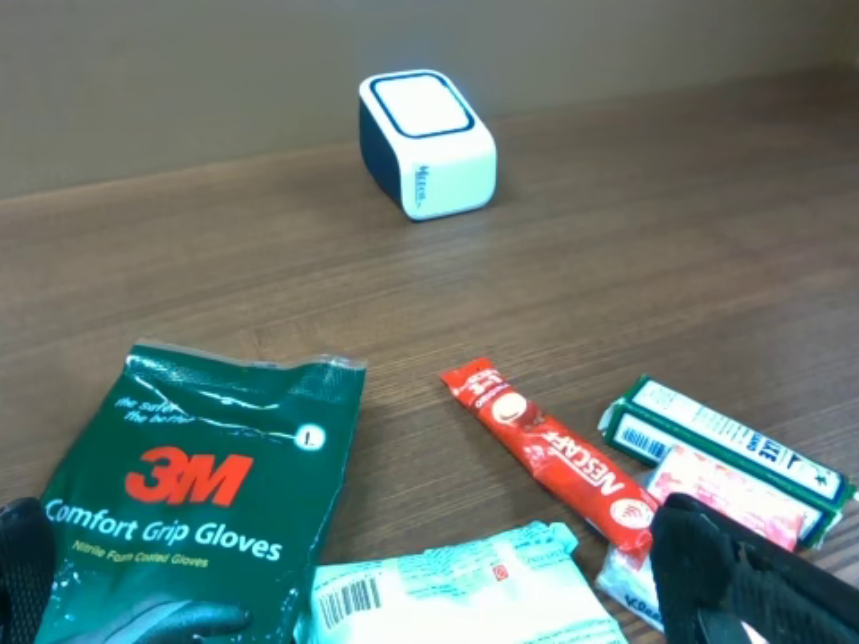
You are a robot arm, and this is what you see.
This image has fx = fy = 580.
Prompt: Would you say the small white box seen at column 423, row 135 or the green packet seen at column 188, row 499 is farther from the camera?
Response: the small white box

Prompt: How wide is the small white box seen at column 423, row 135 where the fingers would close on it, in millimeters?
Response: 112 mm

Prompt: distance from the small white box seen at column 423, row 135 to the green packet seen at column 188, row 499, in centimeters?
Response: 33.8 cm

